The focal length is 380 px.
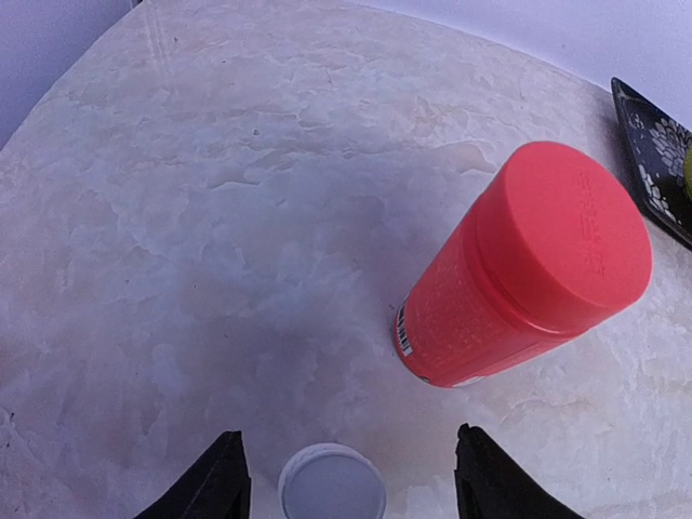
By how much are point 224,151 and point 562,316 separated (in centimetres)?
19.6

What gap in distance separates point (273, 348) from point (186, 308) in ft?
0.15

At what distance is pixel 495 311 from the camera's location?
95 millimetres

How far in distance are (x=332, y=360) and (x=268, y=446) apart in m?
0.05

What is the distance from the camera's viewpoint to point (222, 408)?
149 mm

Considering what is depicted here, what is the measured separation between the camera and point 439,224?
0.21 m

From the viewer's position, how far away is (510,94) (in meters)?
0.28

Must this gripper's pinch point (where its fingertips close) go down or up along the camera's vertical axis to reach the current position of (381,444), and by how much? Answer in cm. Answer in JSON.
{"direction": "down", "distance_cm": 2.9}

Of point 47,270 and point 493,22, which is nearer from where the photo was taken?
point 47,270

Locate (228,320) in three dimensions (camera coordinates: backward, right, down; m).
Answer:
(-0.168, -0.054, 0.028)

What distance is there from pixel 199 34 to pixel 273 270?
0.24 m

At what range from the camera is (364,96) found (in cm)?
25.1

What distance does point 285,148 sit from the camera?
219 millimetres

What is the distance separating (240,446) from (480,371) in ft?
0.28

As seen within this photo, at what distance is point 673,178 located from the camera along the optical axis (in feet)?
0.88

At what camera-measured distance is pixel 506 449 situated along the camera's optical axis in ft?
0.51

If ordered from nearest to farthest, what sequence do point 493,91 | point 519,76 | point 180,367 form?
point 180,367 → point 493,91 → point 519,76

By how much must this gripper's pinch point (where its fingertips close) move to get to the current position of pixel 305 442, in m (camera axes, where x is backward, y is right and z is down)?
(-0.054, -0.019, 0.026)

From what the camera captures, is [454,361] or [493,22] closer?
[454,361]

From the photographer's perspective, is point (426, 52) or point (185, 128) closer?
point (185, 128)

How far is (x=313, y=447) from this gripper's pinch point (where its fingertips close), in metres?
0.06

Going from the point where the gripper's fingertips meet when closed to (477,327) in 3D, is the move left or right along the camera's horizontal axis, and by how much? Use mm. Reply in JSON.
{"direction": "right", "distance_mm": 37}

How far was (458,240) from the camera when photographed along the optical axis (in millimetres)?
109

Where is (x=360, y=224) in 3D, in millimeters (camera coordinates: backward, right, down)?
(-201, 7, -19)

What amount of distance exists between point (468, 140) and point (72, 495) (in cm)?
30.9

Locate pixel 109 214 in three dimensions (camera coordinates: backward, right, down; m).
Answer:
(-0.183, -0.132, -0.025)

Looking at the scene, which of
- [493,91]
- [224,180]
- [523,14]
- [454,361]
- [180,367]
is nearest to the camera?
[454,361]
